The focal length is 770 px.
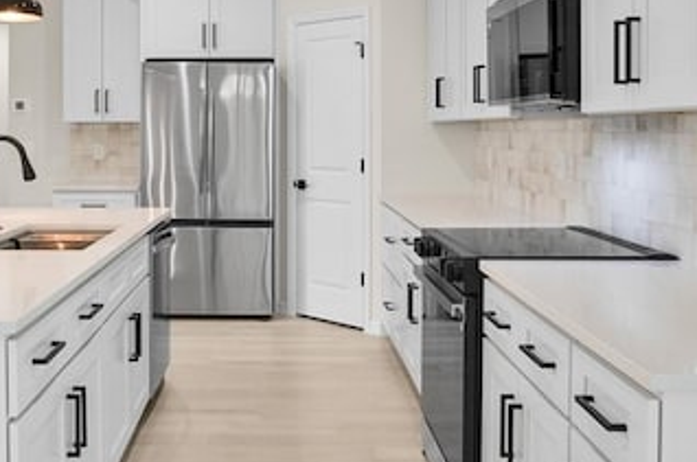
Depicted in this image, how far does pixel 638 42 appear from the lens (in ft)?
6.96

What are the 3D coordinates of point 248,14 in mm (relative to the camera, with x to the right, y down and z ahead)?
(-738, -1606, 5516)

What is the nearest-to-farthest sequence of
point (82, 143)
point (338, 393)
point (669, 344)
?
point (669, 344)
point (338, 393)
point (82, 143)

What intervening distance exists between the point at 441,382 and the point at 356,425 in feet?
3.04

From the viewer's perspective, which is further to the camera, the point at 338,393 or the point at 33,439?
the point at 338,393

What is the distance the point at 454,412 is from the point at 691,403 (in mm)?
1300

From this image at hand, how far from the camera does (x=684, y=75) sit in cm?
191

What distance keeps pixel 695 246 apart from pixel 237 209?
3471mm

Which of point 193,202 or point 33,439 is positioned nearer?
point 33,439

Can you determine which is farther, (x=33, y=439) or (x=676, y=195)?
(x=676, y=195)

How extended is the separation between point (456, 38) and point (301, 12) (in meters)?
1.52

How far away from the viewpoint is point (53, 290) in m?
1.99

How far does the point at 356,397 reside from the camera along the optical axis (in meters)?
4.03

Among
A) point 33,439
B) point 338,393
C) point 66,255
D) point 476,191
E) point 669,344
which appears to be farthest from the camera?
point 476,191

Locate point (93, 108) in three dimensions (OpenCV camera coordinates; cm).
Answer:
(-204, -98, 590)

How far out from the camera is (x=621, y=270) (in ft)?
7.91

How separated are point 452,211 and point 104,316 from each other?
2.00 meters

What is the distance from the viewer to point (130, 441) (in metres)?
3.27

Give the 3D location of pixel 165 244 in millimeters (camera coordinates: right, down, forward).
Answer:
(-933, 65, 3865)

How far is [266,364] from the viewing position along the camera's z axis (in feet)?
14.9

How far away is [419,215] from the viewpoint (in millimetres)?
3789

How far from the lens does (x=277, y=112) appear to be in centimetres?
537

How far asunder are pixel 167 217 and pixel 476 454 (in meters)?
2.03
